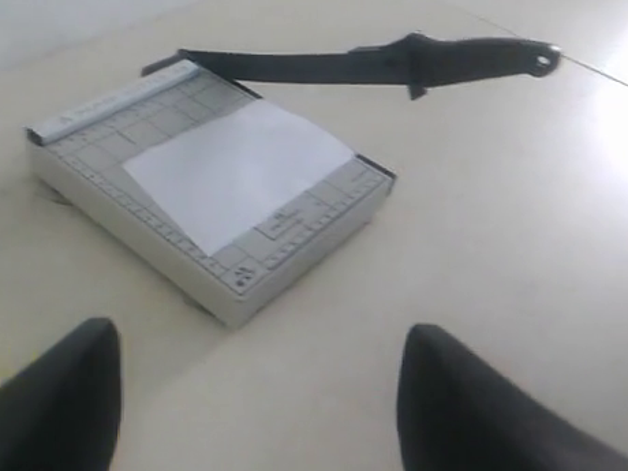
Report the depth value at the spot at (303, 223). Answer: 46.7 cm
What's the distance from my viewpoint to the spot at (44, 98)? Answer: 58.9 cm
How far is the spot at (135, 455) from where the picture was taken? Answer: 36.6 cm
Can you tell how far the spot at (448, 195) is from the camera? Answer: 57.0 cm
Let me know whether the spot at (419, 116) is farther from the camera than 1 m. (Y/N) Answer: N
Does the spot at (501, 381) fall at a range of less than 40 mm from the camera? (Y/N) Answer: N
